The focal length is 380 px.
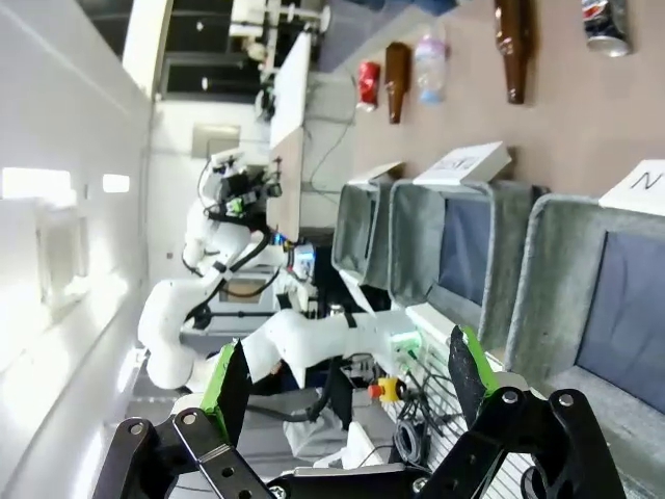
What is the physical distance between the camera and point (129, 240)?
4.92 meters

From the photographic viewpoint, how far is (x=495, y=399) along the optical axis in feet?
0.31

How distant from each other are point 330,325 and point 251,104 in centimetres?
546.9

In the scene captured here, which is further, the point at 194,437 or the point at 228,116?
the point at 228,116

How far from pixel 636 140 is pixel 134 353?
19.006ft

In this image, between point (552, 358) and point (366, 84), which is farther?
point (366, 84)

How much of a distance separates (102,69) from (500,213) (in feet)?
15.59

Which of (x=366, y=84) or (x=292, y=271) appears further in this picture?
(x=292, y=271)

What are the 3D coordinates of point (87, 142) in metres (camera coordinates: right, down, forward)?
(-2.524, -1.251, 3.334)

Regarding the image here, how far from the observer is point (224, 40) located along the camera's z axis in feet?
15.92

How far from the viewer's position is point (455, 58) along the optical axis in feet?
1.81

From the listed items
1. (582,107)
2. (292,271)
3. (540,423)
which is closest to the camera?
(540,423)

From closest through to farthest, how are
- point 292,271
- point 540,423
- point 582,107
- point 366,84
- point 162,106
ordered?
point 540,423 < point 582,107 < point 366,84 < point 292,271 < point 162,106

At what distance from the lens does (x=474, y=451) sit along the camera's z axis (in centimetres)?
7.5

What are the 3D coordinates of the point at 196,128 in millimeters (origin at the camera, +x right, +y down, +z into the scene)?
(-2034, -2089, 5504)

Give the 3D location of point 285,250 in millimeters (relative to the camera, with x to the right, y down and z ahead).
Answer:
(-213, -57, 1970)

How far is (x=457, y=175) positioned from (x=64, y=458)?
3317 millimetres

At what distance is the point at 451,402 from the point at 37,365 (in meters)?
2.74

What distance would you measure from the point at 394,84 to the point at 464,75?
0.20 meters

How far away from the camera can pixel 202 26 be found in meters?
4.70

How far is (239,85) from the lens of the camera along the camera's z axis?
529.1 cm

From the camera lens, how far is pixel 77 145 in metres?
3.05

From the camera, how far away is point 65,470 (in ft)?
7.07
